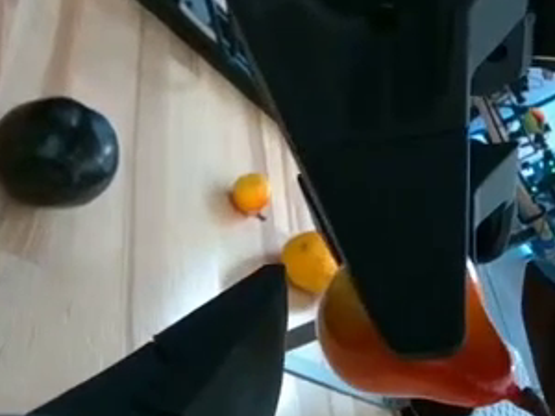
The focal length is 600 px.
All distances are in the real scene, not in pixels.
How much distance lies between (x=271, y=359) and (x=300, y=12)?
6.0cm

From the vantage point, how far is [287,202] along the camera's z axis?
23.38 inches

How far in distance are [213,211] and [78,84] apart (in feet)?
0.437

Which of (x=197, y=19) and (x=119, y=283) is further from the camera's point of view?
(x=197, y=19)

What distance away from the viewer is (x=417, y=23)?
0.336ft

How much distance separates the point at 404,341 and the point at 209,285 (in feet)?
1.149

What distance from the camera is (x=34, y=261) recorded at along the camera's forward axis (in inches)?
12.53

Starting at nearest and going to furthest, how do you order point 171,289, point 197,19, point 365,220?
point 365,220
point 171,289
point 197,19

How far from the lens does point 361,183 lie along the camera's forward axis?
95mm

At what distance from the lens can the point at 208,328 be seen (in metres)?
0.082

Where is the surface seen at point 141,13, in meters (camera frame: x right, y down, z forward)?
(-0.111, -0.162, 0.518)

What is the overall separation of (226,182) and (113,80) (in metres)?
0.122

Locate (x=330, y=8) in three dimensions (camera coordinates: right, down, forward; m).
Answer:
(0.010, -0.036, 0.107)

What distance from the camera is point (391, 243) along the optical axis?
0.302 ft

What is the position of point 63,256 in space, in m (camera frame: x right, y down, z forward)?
(-0.110, 0.025, 0.335)

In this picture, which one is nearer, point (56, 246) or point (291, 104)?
point (291, 104)

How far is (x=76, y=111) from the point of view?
321 millimetres

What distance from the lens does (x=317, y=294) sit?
0.554 metres

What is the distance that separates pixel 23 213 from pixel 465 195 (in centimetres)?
28.2

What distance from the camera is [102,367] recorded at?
324 mm

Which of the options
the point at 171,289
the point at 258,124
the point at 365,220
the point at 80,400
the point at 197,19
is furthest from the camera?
the point at 258,124

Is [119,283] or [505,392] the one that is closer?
[505,392]

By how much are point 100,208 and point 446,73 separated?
308 mm
